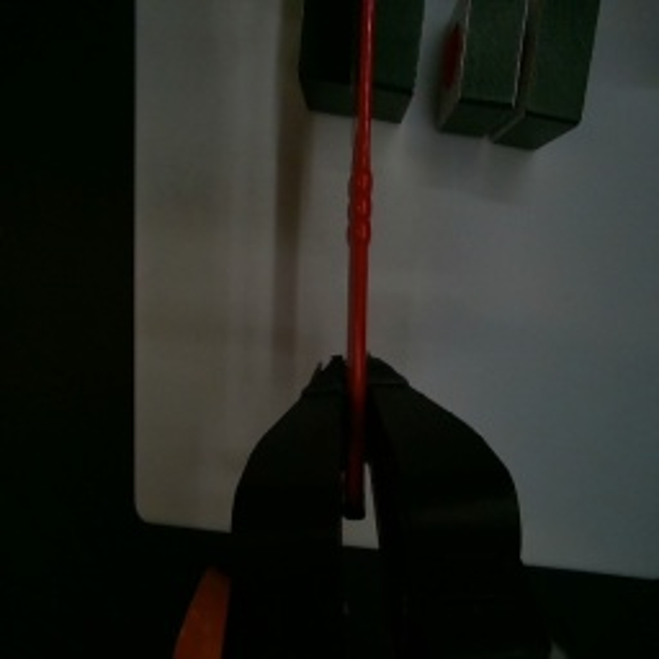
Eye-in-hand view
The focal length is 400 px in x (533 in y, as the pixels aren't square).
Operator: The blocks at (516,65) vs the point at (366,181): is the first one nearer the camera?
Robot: No
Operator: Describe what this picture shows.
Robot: In dim light, a black gripper holds a thin red stick over a white surface, with dark green box-shaped objects near the top.
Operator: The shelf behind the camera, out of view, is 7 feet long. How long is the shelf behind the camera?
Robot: 7 feet
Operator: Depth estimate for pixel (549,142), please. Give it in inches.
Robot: 7.0 inches
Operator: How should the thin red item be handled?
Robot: Grip it gently but firmly so that it doesn't bend or slip.
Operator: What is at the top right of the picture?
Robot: Dark green box-shaped blocks
